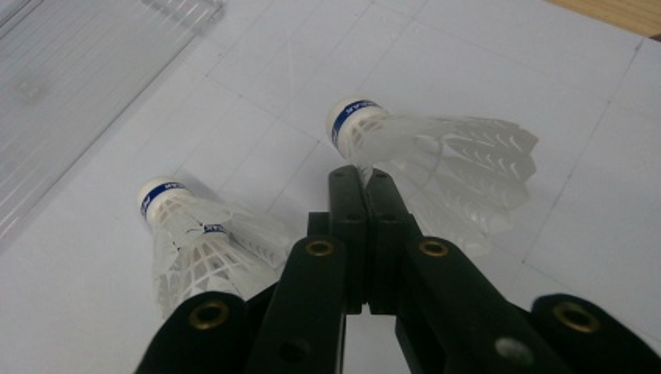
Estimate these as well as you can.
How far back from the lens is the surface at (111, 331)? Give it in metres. approximately 0.171 m
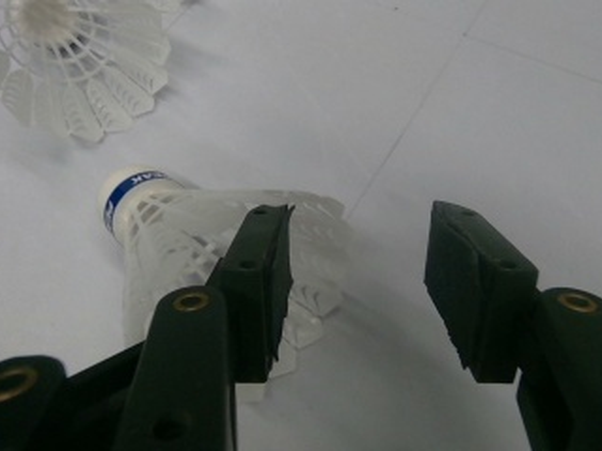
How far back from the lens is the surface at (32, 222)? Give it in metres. approximately 0.154 m
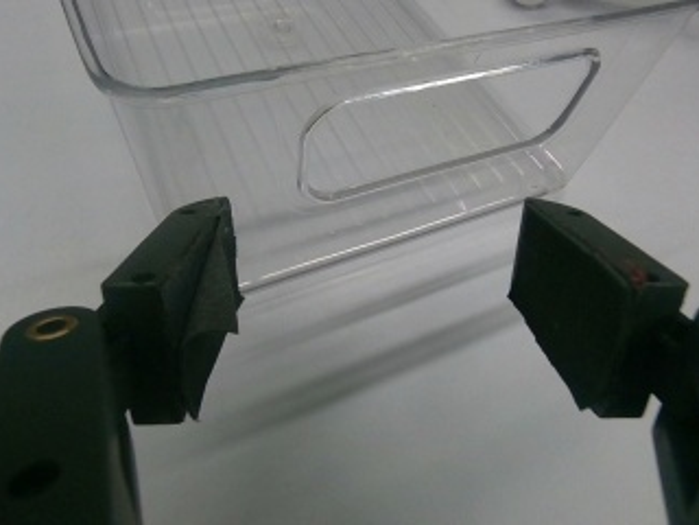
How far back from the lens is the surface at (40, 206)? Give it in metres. approximately 0.160 m
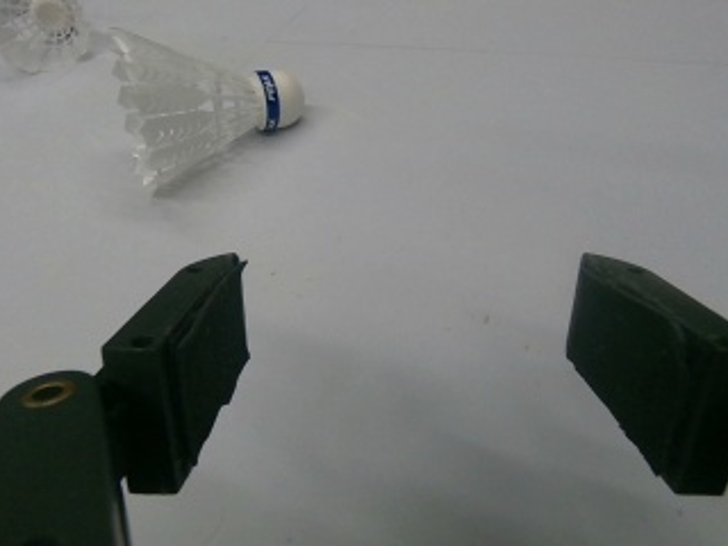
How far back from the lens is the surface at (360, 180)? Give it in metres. approximately 0.201 m
